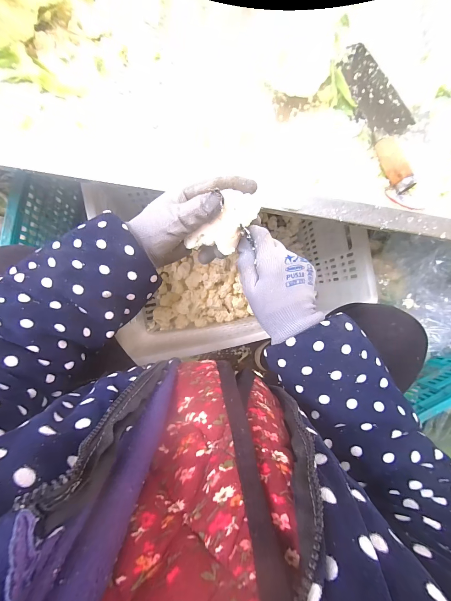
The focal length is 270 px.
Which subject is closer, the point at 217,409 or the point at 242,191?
the point at 217,409

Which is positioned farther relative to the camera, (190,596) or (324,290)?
(324,290)

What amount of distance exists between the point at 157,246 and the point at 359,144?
0.379 m

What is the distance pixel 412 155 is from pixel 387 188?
0.078 metres

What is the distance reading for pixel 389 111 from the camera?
1.424 feet

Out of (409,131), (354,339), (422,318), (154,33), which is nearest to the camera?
(354,339)

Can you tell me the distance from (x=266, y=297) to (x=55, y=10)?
484 mm

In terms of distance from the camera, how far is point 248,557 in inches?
4.95

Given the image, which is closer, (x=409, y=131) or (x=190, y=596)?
(x=190, y=596)

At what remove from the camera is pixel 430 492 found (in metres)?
0.220

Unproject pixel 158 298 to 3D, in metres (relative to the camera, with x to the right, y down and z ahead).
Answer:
(-0.177, -0.004, 0.711)

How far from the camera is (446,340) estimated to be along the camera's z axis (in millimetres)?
659

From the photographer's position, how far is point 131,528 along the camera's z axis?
0.461 ft

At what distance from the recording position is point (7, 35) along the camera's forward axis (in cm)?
34.0

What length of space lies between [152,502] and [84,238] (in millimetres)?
223

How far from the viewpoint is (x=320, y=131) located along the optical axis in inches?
16.97

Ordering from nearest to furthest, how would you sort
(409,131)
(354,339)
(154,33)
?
(354,339), (154,33), (409,131)

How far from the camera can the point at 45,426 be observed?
0.516 feet

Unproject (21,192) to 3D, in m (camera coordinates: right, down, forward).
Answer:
(-0.350, -0.185, 0.461)

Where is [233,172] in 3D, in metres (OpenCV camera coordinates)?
(0.013, -0.197, 0.415)

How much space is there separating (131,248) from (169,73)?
327 millimetres

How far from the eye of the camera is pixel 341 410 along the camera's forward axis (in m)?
0.245

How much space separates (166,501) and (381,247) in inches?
27.67
